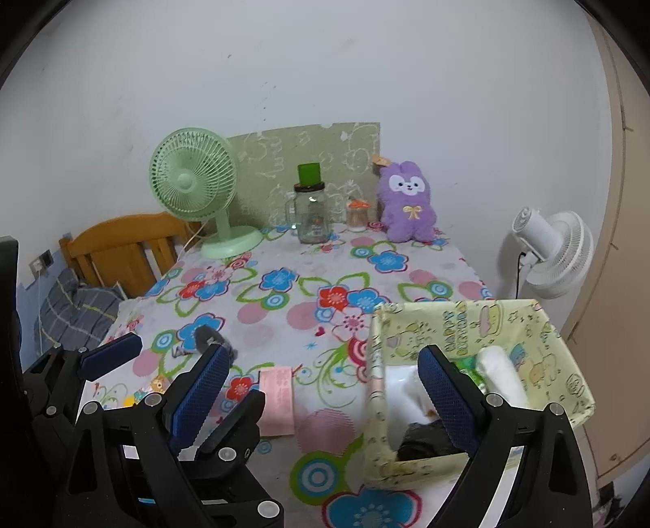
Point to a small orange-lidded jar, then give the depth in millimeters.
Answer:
[357, 215], 609 millimeters

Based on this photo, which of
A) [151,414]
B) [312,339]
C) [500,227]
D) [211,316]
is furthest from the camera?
[500,227]

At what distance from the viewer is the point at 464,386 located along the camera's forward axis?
75 mm

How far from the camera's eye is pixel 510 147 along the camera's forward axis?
1.708 ft

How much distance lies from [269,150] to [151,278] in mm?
679

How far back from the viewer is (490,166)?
0.57m

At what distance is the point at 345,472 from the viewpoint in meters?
0.18

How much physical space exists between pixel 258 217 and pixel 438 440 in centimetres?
70.0

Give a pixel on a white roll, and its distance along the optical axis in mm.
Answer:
(499, 377), 178 mm

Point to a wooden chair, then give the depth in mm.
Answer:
(126,248), 746 mm

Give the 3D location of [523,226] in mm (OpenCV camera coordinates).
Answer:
(544, -142, 508)

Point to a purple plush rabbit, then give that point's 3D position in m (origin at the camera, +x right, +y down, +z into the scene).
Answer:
[408, 203], at (0.196, -0.174, 0.538)

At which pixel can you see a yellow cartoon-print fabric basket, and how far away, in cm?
[527, 324], 20.8 cm

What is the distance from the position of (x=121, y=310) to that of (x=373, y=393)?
0.83 meters

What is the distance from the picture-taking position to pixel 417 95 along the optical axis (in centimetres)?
49.2

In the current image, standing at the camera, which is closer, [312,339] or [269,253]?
[312,339]

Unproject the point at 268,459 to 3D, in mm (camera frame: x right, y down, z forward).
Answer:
(-54, 177, 195)

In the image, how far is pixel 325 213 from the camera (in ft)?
1.86

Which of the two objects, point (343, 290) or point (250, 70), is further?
point (250, 70)

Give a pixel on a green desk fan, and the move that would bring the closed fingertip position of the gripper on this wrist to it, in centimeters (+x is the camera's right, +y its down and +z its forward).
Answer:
[199, 183], offset (-25.2, -22.9, 30.9)

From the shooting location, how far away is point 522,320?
0.21 metres

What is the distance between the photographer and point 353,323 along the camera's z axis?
0.35 m

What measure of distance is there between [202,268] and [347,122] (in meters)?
0.51
